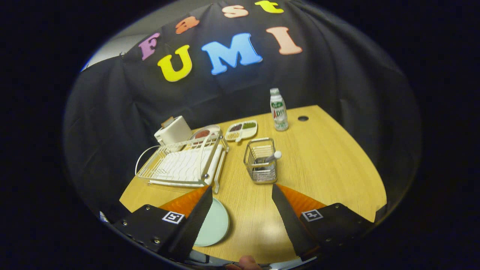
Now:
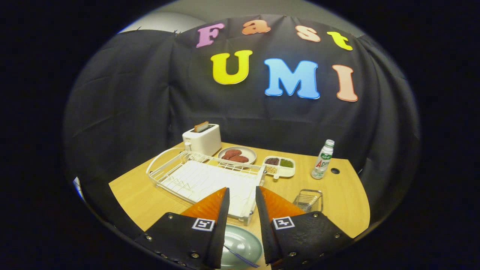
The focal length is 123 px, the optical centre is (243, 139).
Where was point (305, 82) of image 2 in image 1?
[244, 51]
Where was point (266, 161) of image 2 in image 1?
[230, 130]
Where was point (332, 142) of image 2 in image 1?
[276, 89]
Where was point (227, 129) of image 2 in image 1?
[193, 116]
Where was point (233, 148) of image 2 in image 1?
[201, 130]
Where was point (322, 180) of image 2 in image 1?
[288, 130]
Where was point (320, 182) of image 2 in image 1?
[286, 132]
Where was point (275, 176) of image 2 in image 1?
[237, 139]
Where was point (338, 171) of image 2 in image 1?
[307, 118]
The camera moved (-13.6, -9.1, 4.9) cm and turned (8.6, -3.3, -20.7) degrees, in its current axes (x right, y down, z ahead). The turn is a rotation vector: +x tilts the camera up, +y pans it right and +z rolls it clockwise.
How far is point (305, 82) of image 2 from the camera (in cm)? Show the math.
Same point in image 1: (244, 51)
Lens distortion: too large to triangulate
Estimated depth ≈ 59.8 cm
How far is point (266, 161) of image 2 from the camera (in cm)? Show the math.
Same point in image 1: (230, 130)
Lens distortion: small
Without the rotation = (230, 130) rotated by (-8.6, 3.3, 20.7) degrees = (238, 145)
Disparity in x = 238 − 266 = -28 px
Pixels from centre = 238 − 243 = -5 px
Depth = (focal length × move right − pixels from centre × move ahead) / disparity = (123 × (-13.6) − (-5) × 4.9) / (-28) = (-1672.8 − (-24.5)) / (-28) = -1648.3 / (-28) = 58.9 cm
